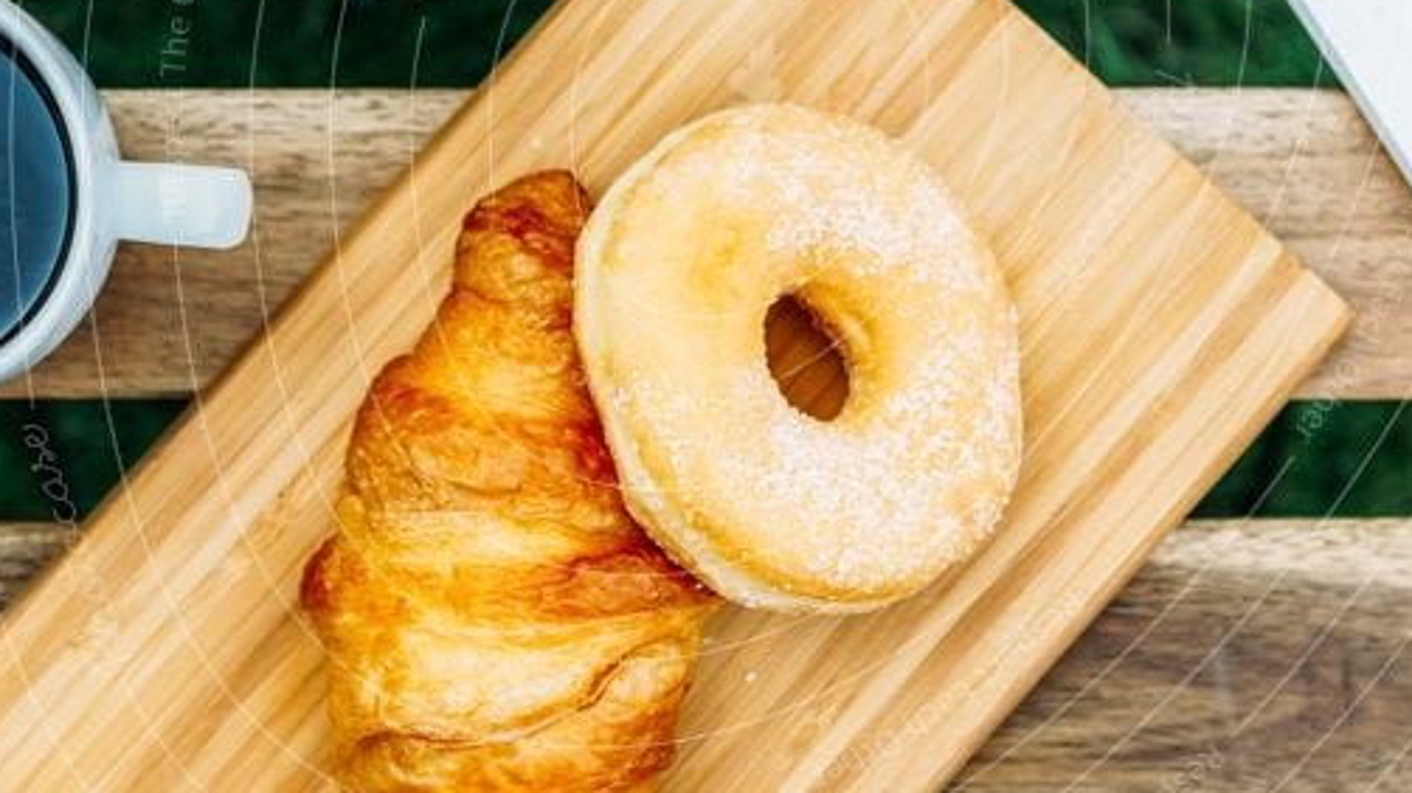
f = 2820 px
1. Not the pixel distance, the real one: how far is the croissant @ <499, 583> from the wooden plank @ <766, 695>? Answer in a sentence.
The distance from the croissant @ <499, 583> to the wooden plank @ <766, 695> is 0.071 meters.
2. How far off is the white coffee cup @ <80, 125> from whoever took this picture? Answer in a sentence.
The white coffee cup @ <80, 125> lies at roughly 0.520 meters from the camera.
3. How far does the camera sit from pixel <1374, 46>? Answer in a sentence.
Pixel <1374, 46> appears at a camera distance of 0.576 meters.
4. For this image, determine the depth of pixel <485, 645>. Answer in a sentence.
Measured from the camera, pixel <485, 645> is 0.516 meters away.
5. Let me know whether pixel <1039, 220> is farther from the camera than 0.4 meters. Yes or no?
yes
